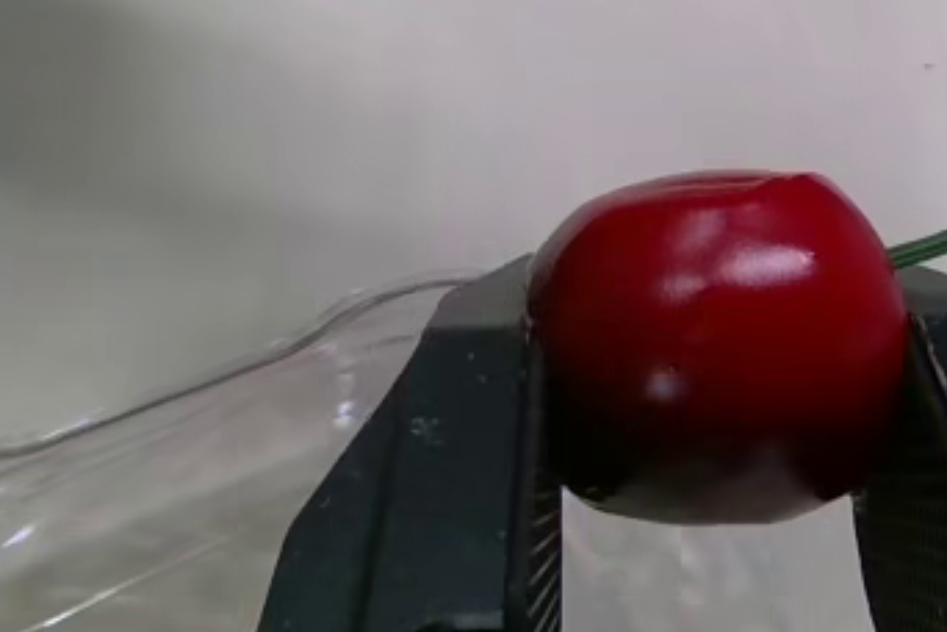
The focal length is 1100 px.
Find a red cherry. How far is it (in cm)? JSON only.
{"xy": [718, 314], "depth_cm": 7.4}
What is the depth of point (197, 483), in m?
0.224
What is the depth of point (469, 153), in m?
0.287
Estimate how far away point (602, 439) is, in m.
0.078
